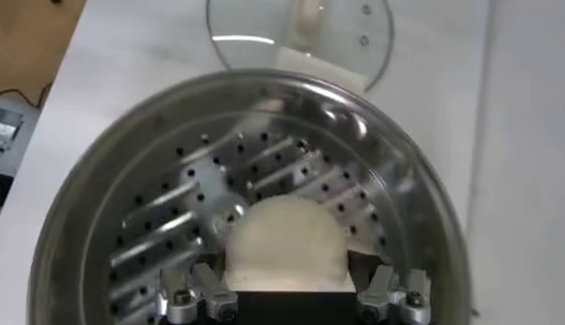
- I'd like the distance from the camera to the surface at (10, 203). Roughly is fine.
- 404 mm.
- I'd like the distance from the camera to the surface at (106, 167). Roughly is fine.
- 254 mm.
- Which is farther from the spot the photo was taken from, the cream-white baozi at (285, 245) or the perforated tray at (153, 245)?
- The perforated tray.
